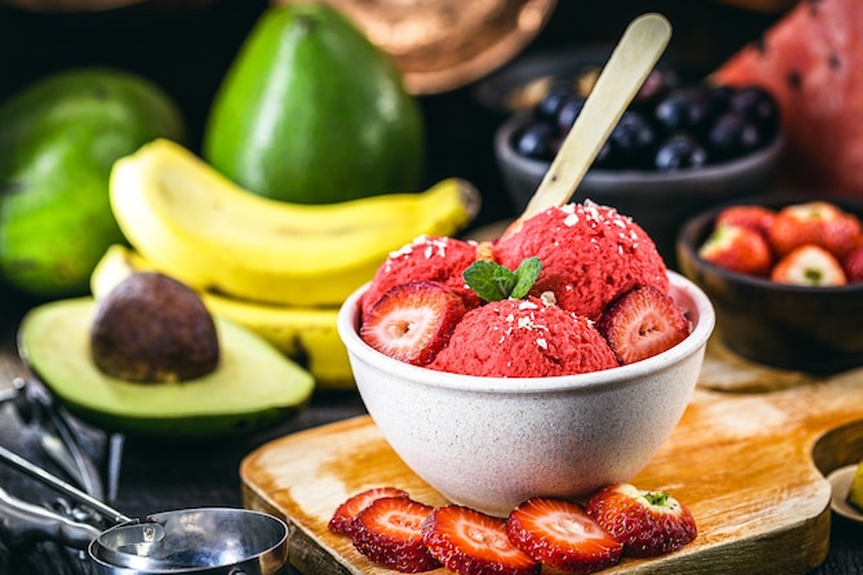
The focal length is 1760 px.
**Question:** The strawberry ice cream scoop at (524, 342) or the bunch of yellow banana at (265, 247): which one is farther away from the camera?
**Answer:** The bunch of yellow banana is the farther one.

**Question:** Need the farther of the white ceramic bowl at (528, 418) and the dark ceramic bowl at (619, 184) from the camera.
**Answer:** It would be the dark ceramic bowl.

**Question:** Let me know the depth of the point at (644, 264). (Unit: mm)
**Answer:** The point at (644, 264) sits about 626 millimetres away.

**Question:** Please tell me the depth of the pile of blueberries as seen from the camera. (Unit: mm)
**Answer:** Roughly 816 millimetres.

